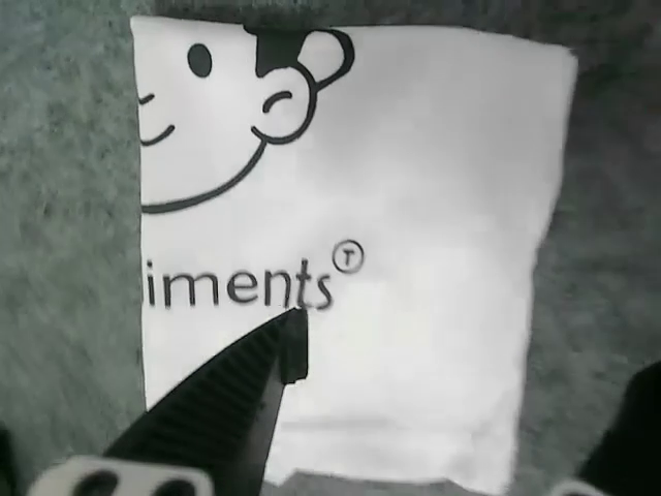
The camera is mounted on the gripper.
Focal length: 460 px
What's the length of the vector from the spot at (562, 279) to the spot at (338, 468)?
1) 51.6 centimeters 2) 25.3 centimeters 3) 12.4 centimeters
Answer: 3) 12.4 centimeters
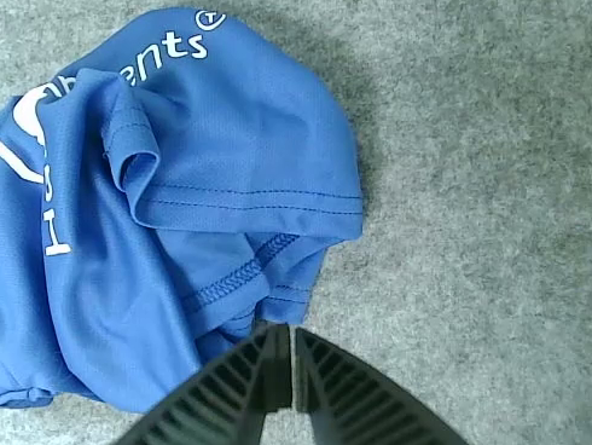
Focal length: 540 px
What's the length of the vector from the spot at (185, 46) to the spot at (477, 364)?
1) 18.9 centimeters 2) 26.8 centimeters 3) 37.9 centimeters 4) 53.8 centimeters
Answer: 1) 18.9 centimeters
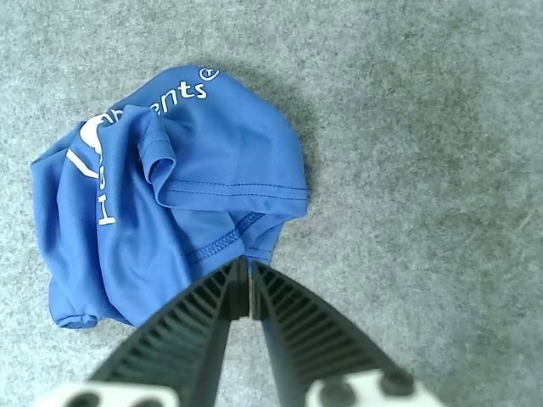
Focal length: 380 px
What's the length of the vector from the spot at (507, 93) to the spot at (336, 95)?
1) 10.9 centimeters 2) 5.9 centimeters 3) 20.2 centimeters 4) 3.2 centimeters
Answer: 1) 10.9 centimeters
